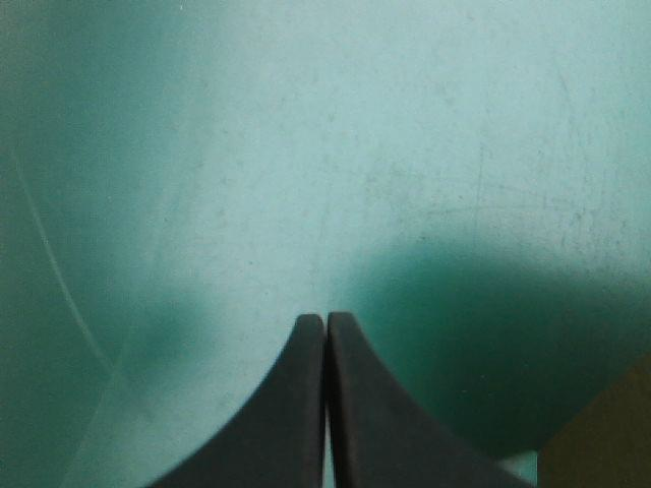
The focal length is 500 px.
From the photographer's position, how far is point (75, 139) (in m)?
0.208

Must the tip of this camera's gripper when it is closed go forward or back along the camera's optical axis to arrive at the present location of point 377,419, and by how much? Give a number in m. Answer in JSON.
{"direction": "back", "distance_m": 0.046}

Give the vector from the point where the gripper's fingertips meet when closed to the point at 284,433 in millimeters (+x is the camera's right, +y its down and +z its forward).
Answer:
(-7, -1, -49)

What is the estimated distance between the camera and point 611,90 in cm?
34.5

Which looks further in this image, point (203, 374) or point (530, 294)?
point (530, 294)

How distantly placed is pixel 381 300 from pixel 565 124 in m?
0.174

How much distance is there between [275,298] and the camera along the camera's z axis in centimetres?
23.4

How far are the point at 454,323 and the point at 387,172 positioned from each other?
3.50 inches

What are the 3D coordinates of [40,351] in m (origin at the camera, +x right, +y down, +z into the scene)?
(-0.108, 0.051, 0.195)

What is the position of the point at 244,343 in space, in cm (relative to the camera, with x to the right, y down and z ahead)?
(-3.4, 5.6, 22.6)

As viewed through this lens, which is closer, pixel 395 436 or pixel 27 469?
pixel 395 436

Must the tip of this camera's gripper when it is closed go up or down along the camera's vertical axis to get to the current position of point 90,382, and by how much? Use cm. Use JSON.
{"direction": "down", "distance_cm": 3.3}

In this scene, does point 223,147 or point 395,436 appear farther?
point 223,147

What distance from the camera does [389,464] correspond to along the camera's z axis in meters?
0.062

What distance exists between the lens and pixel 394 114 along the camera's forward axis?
0.272 meters

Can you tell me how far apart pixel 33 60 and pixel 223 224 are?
10.1cm

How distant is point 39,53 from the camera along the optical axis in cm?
20.7

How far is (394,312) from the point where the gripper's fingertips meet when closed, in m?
0.142

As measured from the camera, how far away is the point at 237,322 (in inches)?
8.87

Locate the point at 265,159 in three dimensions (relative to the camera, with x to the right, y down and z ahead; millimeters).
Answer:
(-26, -29, 240)

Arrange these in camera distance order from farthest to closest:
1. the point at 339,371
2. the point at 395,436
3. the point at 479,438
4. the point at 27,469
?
the point at 479,438 > the point at 27,469 > the point at 339,371 > the point at 395,436

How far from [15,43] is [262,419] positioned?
0.654ft

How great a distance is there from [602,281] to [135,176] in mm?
281

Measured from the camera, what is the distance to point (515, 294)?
11.40 inches

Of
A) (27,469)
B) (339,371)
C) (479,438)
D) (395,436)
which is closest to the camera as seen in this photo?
(395,436)

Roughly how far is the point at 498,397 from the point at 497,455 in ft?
0.099

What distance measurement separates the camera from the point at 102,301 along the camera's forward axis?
20.5cm
